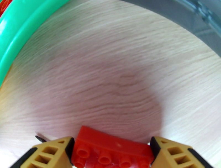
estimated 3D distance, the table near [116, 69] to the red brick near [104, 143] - 5.3 centimetres
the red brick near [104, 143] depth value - 7.5 centimetres
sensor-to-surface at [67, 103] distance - 8.8 centimetres
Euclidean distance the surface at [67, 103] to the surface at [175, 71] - 8.9 centimetres
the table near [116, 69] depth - 8.1 centimetres
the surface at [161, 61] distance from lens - 7.8 centimetres
